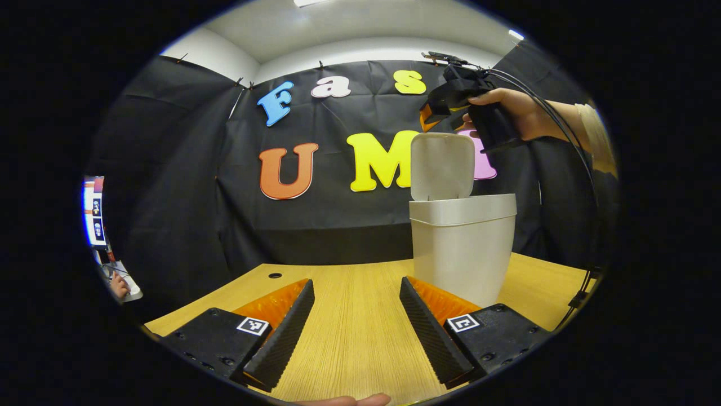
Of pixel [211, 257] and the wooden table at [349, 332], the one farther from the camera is pixel [211, 257].
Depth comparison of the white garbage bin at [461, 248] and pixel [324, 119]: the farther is pixel [324, 119].
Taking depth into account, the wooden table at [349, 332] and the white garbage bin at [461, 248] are 26.9 cm apart.
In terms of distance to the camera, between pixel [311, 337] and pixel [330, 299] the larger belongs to pixel [330, 299].
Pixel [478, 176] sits 66.2 cm from the camera.
